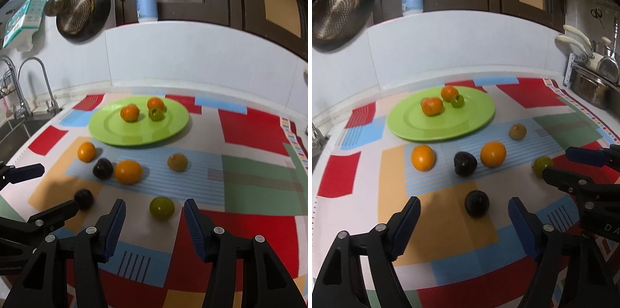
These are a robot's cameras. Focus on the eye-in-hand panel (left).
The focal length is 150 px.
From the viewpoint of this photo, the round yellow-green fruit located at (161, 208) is 14.7 cm away.
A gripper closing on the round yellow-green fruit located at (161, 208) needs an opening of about 2.8 cm.
